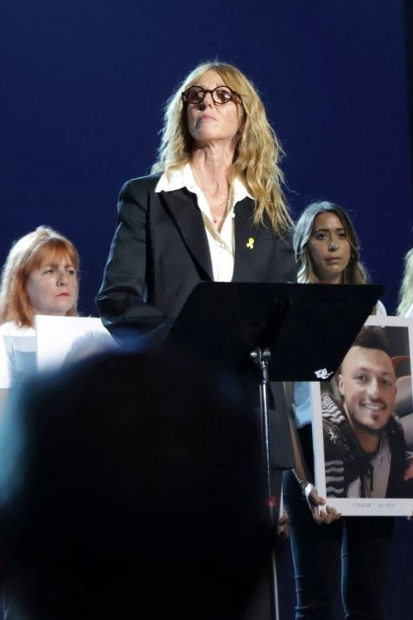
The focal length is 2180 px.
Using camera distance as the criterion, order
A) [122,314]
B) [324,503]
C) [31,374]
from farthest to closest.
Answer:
1. [324,503]
2. [122,314]
3. [31,374]

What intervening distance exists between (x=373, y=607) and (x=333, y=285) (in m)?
2.27

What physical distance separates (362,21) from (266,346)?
577 cm

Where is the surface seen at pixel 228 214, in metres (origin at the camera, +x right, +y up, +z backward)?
(0.06, 0.25, -5.71)

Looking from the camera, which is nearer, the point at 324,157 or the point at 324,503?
the point at 324,503

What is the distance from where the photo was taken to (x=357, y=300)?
4.88 metres

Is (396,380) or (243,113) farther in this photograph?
(396,380)

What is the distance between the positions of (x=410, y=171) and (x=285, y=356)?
5.36 m

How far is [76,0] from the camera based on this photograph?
9818 millimetres

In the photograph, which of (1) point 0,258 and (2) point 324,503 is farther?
(1) point 0,258

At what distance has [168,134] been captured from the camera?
19.9ft

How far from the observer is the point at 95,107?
383 inches

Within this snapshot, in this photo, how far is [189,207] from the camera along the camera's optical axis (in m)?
5.64

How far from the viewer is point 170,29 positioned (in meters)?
10.0

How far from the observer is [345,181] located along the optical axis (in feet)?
33.3

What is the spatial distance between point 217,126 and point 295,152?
4400mm

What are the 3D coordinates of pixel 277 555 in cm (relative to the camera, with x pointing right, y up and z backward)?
(4, -14, -124)

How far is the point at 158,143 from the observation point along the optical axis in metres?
9.73

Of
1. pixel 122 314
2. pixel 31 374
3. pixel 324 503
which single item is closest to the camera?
pixel 31 374

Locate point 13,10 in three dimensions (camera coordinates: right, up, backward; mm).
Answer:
(-853, 1323, -9646)

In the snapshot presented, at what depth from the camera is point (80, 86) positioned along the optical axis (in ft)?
31.9

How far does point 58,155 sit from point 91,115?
271 millimetres

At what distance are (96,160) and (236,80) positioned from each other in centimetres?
386
